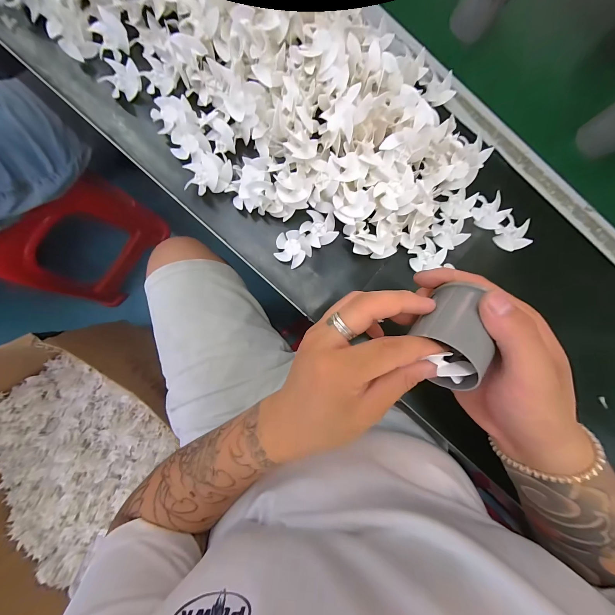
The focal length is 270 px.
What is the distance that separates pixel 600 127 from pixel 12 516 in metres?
1.441

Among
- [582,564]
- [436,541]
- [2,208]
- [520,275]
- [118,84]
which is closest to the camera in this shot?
[436,541]

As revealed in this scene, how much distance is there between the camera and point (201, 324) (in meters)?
0.412

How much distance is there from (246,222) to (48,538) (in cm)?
99.1

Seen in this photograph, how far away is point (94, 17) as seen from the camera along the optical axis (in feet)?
0.954

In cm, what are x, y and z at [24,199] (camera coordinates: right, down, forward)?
(-55.0, -21.1, 51.7)

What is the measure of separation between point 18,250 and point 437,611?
36.91 inches

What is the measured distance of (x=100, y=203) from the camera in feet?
2.576

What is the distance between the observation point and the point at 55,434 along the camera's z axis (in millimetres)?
759

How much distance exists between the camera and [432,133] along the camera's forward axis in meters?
0.281

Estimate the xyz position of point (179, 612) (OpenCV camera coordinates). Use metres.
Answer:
(-0.084, 0.200, 0.174)

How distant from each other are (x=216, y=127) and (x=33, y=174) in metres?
0.487

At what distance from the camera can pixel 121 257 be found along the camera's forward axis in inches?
35.89

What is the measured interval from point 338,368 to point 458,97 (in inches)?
14.72

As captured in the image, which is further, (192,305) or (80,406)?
(80,406)

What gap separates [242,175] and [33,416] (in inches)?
38.49

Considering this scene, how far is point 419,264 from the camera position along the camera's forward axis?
308 mm

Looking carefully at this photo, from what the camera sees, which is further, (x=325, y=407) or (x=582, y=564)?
(x=582, y=564)

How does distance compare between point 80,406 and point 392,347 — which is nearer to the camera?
point 392,347

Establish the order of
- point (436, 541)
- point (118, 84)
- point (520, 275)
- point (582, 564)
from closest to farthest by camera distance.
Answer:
point (436, 541), point (582, 564), point (118, 84), point (520, 275)

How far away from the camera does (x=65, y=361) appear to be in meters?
0.793

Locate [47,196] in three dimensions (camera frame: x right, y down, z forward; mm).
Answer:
(-529, -225, 539)

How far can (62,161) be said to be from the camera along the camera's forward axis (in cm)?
54.8
